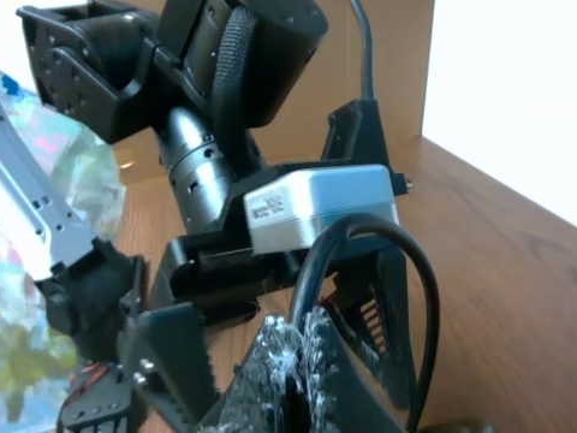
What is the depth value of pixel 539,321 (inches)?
20.2 in
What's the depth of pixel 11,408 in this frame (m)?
1.257 m
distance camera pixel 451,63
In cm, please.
93.4 cm
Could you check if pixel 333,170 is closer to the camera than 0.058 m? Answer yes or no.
no
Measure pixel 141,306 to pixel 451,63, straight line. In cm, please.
86.8 cm
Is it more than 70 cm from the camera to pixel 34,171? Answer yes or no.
no
